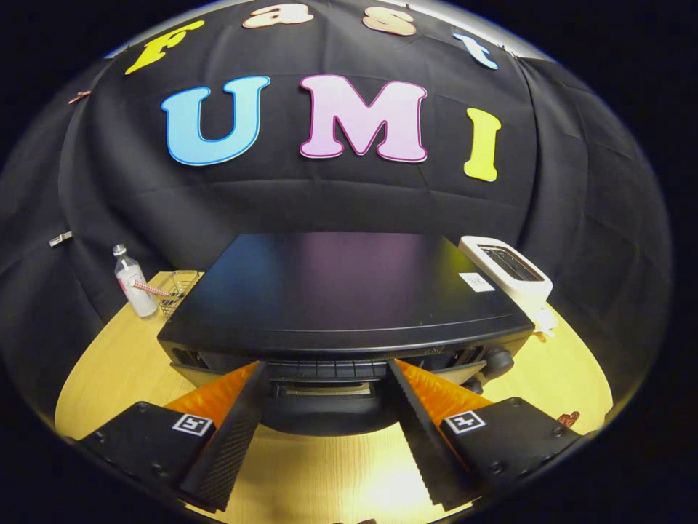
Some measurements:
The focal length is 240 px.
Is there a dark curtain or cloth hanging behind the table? Yes, there is.
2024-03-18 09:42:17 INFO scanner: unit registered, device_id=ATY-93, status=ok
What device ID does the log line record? ATY-93
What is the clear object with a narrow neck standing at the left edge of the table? It is a bottle.
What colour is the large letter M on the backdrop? The large letter M is pink.
Roughly how much farther back than the spot located at 509,274 is the spot at 199,260? 0.304 m
Please report how much more distance separates the camera from the spot located at 500,360 than from the spot at 249,403. 0.073 m
In the actual world, the spot located at 340,292 is how far from the spot at 443,247? 0.175 m
